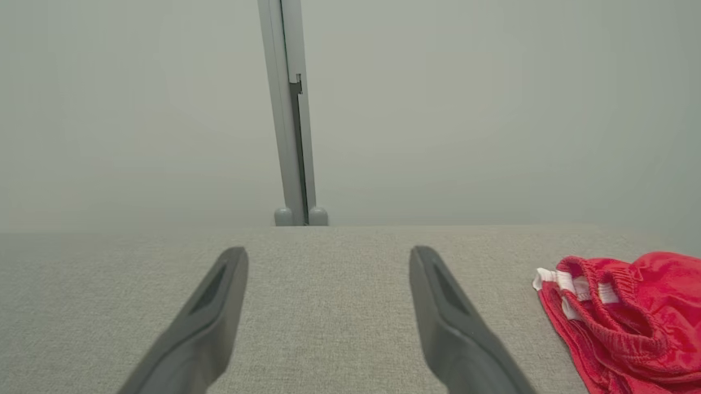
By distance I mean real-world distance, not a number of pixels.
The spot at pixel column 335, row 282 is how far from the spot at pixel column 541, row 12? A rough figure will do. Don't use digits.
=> fifty-six centimetres
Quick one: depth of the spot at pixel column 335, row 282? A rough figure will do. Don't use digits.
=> thirty-seven centimetres
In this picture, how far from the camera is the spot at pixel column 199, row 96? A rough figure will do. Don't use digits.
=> seventy-four centimetres
